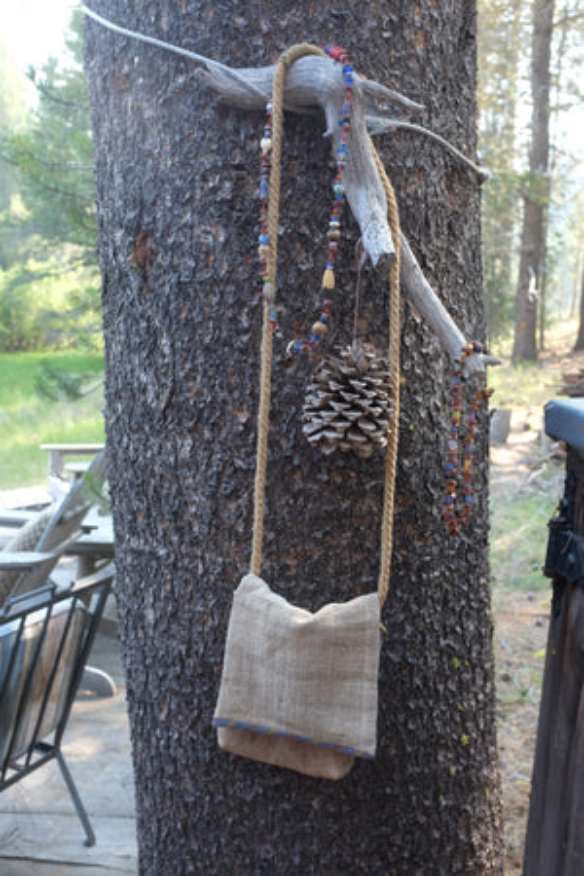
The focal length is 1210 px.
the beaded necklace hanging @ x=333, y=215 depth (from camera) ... 51 in
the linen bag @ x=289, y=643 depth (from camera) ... 50 in
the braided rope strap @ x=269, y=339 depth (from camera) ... 52 in
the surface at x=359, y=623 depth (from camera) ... 51 in
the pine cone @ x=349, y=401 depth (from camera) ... 51 in
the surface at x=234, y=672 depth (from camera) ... 51 in
